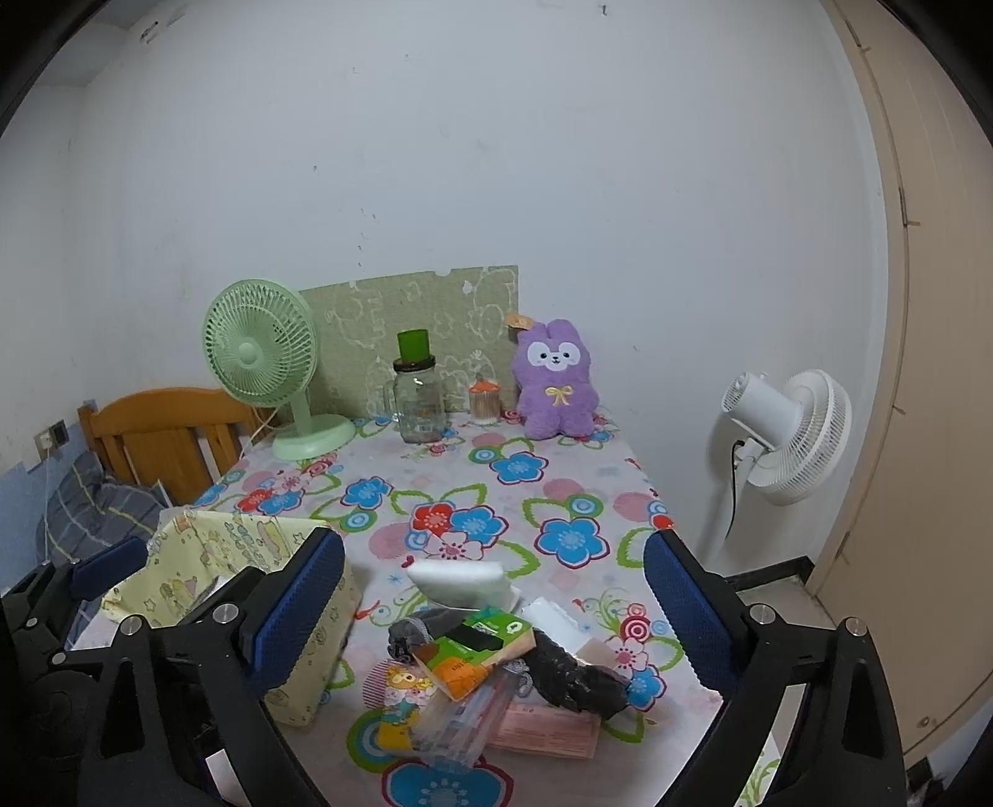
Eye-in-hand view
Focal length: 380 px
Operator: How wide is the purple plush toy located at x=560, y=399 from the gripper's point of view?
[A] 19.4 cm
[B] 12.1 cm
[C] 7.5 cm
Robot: [B]
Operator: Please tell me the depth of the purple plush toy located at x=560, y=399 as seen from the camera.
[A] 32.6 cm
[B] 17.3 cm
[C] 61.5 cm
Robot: [C]
